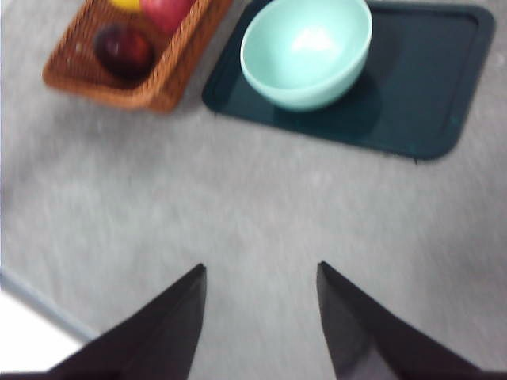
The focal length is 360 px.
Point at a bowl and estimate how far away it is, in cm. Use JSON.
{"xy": [308, 49], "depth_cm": 37.9}
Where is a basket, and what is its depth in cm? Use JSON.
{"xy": [119, 83], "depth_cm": 47.3}
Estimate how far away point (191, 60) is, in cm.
42.8
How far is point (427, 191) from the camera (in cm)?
29.4
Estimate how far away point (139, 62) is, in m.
0.439
